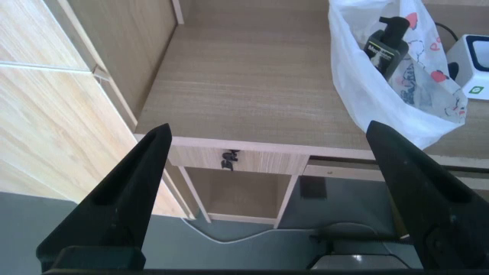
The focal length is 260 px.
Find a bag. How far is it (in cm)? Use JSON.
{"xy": [367, 84], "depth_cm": 39.1}
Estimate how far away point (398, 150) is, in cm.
10.3
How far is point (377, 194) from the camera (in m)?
1.15
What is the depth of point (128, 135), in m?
0.52
